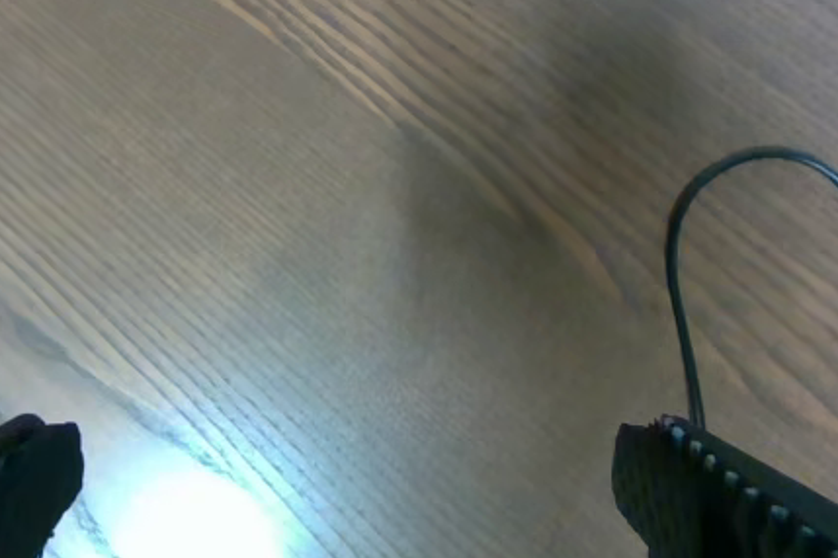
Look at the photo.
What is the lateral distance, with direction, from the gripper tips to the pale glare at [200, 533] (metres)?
Left by 0.070 metres.

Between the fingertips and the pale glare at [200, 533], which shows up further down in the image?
The pale glare at [200, 533].

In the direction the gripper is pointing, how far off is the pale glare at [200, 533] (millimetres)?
About 131 millimetres.

